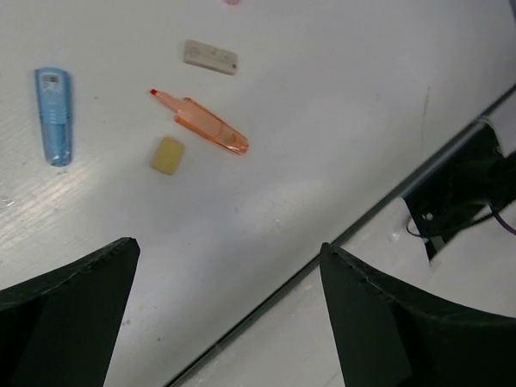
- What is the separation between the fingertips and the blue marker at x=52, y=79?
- 25cm.
